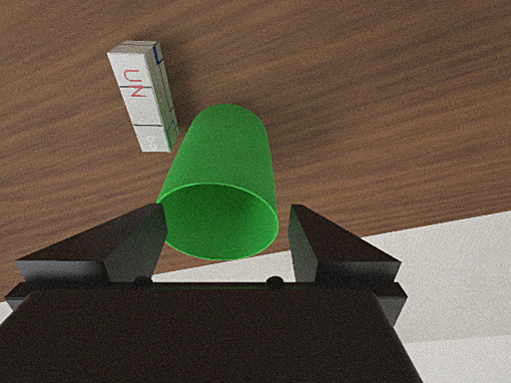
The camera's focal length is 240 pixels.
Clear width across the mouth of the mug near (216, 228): 7.9 centimetres
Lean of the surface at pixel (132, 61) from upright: 90°
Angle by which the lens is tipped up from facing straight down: 44°
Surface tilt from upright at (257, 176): 0°
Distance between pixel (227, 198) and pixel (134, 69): 12.5 centimetres
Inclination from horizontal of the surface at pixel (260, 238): 90°
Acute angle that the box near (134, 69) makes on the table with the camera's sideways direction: 88°
